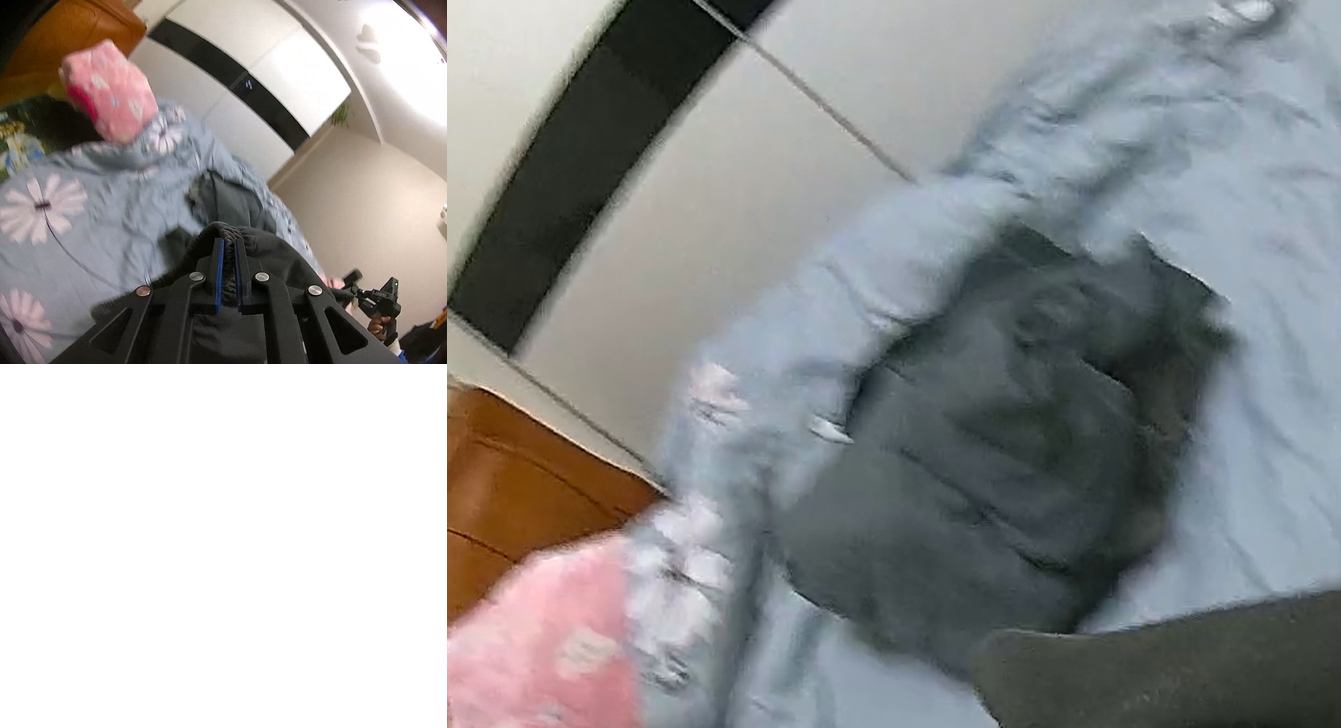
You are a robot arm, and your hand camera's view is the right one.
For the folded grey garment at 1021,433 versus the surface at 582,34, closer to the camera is the folded grey garment at 1021,433.
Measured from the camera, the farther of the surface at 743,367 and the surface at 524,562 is the surface at 524,562.
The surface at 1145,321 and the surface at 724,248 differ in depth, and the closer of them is the surface at 1145,321.
